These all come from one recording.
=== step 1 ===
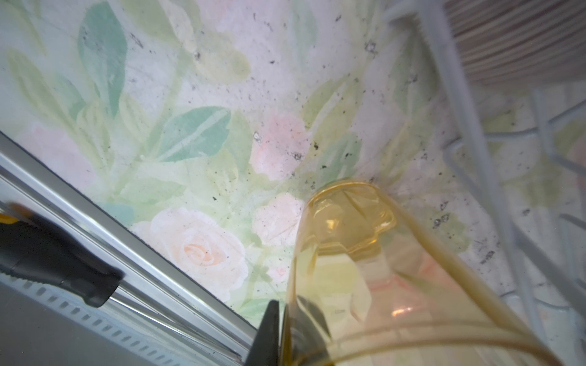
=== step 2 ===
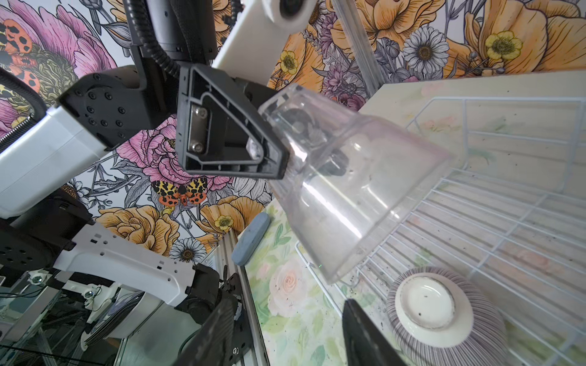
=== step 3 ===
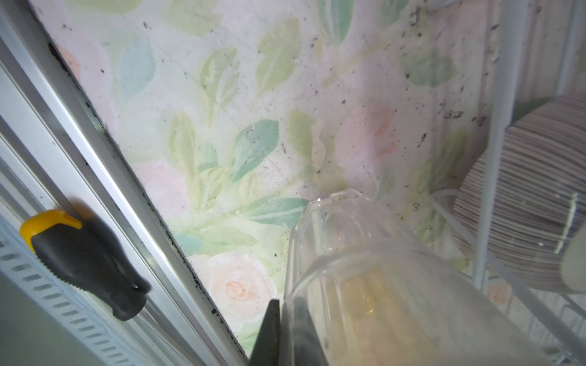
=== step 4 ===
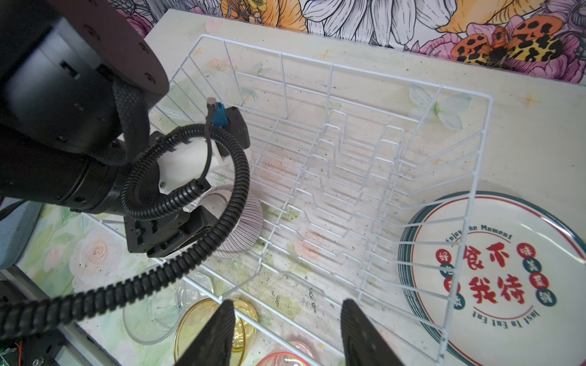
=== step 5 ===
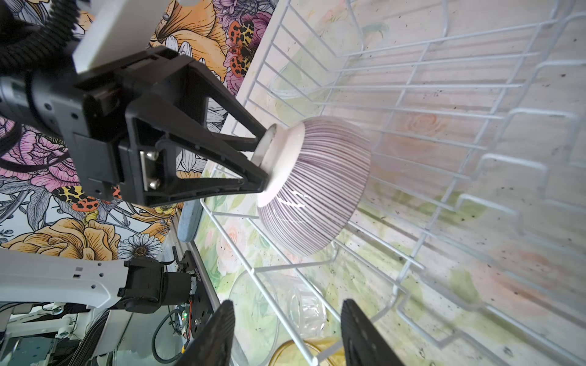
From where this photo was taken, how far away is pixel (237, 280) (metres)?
0.373m
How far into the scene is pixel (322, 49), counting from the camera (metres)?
0.387m
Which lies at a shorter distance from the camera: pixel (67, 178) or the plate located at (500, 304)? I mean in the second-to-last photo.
pixel (67, 178)
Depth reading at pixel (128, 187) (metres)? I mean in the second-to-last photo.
0.156m
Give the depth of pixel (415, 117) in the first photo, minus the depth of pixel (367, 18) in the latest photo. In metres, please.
-0.214m
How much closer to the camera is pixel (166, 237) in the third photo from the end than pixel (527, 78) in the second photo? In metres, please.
0.219m
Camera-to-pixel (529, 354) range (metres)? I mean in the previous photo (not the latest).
0.223m
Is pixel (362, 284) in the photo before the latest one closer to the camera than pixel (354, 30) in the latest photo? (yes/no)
yes
